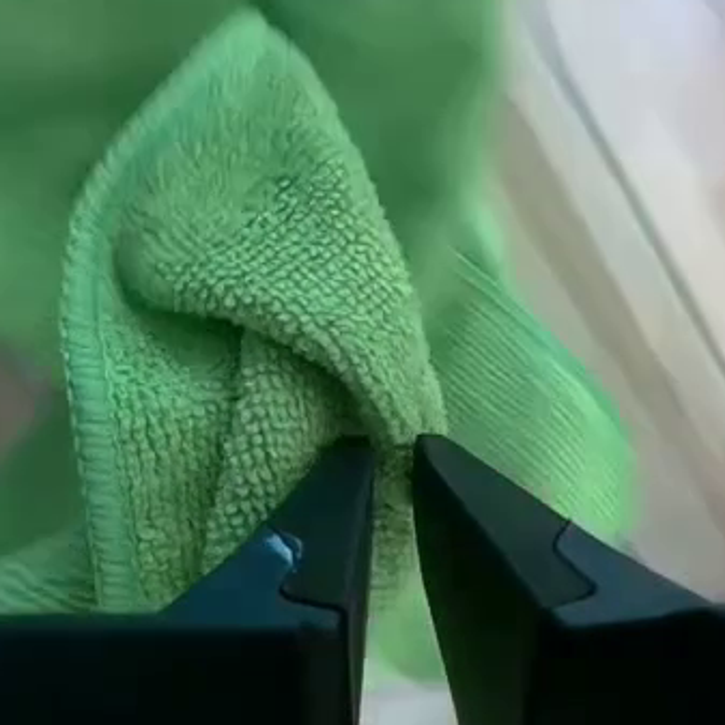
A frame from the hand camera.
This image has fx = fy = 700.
The green towel near [248, 336] is at a depth of 105 millimeters.
The arm's lateral step to align the jaws with the green towel near [248, 336] is 24 millimeters to the left.
In the camera picture, the jaws need to travel toward the green towel near [248, 336] by going up.
